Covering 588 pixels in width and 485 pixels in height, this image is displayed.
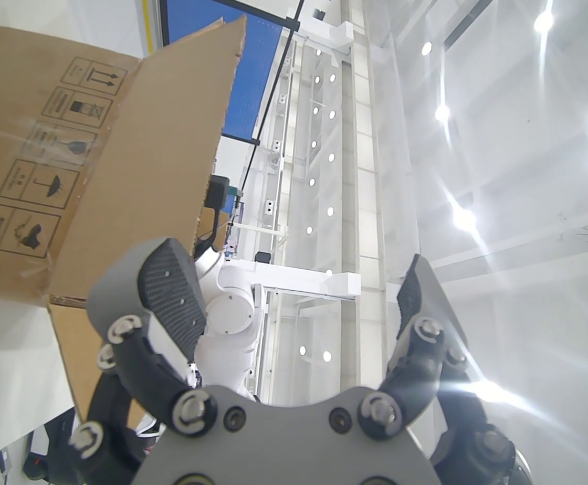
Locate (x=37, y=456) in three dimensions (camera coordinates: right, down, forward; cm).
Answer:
(-147.0, 122.5, 123.3)

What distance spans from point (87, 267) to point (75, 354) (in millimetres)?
67

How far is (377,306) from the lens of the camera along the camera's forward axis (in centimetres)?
505.0

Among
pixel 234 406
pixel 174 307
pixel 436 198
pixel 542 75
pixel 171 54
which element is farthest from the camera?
pixel 436 198

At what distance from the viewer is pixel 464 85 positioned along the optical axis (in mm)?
4172

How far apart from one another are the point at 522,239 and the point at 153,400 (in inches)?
175.79

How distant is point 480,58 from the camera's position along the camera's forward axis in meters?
3.899

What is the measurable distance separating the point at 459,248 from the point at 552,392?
2.216 m

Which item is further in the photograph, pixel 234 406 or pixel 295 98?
pixel 295 98

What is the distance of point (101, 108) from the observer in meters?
0.202

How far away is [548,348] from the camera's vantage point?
2.860 metres

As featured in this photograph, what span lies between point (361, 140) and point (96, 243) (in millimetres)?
6278

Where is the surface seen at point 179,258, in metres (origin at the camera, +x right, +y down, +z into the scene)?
(-0.049, 0.007, 0.106)

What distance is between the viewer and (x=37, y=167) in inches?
6.84

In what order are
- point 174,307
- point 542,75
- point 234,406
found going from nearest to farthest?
1. point 234,406
2. point 174,307
3. point 542,75

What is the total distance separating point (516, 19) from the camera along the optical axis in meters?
3.330

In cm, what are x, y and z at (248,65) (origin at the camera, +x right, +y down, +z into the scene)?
(-42.0, -163.1, 225.4)

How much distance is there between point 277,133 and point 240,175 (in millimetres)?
4095

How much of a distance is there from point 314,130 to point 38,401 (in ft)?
27.130

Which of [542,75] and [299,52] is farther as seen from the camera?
[299,52]

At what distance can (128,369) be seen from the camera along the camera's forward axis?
0.067 metres

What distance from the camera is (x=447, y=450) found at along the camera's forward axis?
63mm

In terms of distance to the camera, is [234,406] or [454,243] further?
[454,243]
